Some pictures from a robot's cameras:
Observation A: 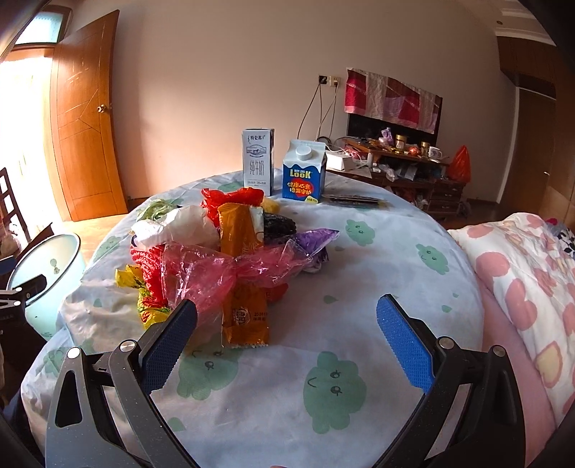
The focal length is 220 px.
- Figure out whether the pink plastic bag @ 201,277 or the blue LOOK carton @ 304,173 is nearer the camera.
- The closer one is the pink plastic bag.
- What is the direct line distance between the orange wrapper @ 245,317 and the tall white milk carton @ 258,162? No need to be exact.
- Approximately 31 centimetres.
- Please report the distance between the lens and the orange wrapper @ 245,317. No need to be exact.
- It's 17 centimetres away.
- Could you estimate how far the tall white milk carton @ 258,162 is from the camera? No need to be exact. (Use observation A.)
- It's 40 centimetres away.
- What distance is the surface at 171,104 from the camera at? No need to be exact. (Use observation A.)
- The depth is 134 centimetres.
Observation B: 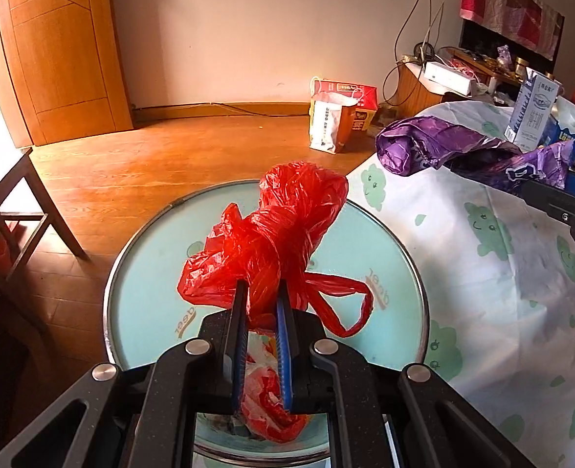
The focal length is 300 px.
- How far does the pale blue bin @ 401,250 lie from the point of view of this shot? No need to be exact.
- 22 centimetres or so.
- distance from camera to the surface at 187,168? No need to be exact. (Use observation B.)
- Estimated at 129 centimetres.
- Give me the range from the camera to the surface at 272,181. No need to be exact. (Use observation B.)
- Approximately 14 centimetres.
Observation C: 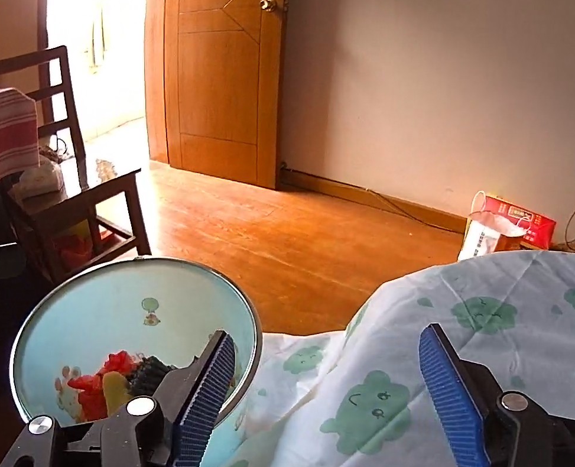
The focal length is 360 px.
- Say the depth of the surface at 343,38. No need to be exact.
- Estimated at 153 centimetres.
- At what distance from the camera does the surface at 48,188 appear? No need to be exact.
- It's roughly 89 centimetres from the lens.
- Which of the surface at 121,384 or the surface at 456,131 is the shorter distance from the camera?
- Closer: the surface at 121,384
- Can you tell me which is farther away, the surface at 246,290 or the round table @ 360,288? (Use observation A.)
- The farther one is the round table @ 360,288.
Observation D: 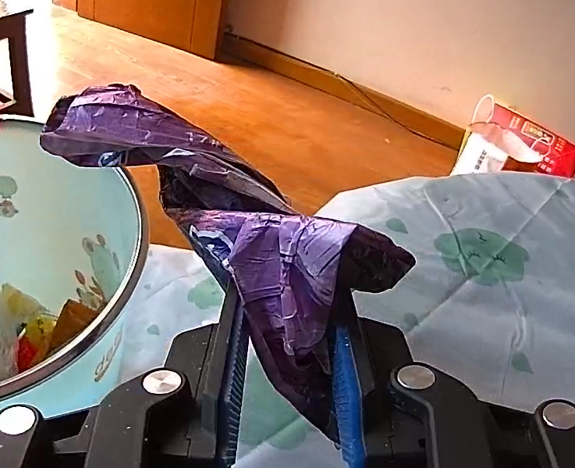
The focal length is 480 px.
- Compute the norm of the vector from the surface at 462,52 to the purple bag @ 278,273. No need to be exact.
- 162 centimetres
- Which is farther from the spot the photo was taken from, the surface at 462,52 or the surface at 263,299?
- The surface at 462,52, by depth.
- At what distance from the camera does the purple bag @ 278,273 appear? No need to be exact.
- The purple bag @ 278,273 sits about 10 centimetres away.
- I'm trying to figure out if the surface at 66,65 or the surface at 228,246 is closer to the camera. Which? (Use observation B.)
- The closer one is the surface at 228,246.
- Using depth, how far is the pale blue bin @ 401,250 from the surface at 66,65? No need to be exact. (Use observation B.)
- Roughly 184 centimetres.
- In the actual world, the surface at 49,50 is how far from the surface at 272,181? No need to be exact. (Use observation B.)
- Estimated: 184 centimetres.
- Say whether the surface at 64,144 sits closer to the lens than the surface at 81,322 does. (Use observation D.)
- Yep
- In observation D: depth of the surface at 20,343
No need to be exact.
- Somewhere near 32 centimetres.
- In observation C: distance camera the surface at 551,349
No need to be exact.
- About 24 centimetres from the camera.
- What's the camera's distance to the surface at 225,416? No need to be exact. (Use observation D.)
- It's about 8 centimetres away.
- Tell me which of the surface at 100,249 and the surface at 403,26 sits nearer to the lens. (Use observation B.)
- The surface at 100,249 is closest.
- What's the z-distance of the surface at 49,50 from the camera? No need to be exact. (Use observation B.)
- I'd say 103 centimetres.
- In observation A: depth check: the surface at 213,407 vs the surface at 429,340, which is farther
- The surface at 213,407 is more distant.
